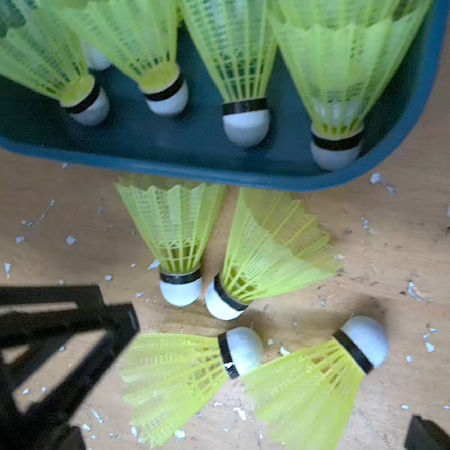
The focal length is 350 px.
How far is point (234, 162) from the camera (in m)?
0.215
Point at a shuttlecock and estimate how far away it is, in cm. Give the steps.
Position in the image: (177, 369)
Endpoints: (155, 333), (209, 399)
Size in pixels = sqrt((209 - 155)^2 + (399 - 333)^2) = 85 px
True size: about 5.0 cm
Distance = focal length * true size / size in pixels = 350 * 5.0 / 85 = 20.6 cm
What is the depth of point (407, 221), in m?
0.191
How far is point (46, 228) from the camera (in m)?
0.263
